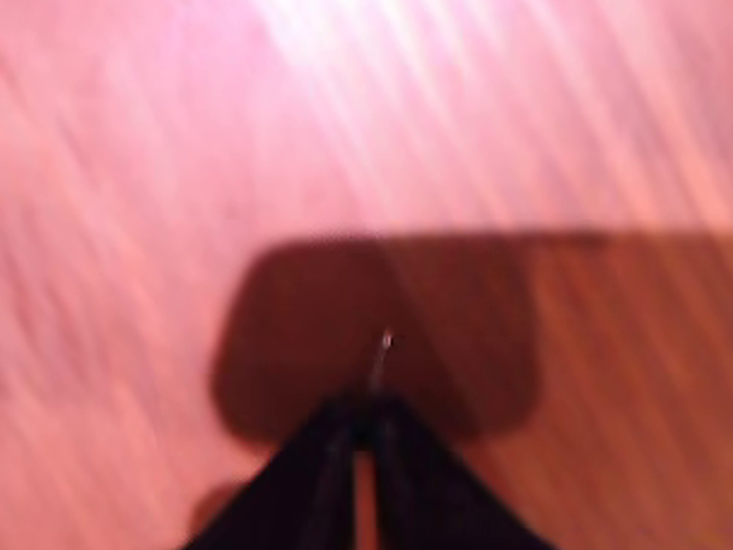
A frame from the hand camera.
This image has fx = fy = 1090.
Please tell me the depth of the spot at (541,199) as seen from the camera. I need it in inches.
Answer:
5.2 in
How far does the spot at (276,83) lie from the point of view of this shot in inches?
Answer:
5.2 in
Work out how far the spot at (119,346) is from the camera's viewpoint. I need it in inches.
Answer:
5.5 in
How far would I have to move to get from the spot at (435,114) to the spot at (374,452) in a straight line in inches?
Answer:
1.6 in
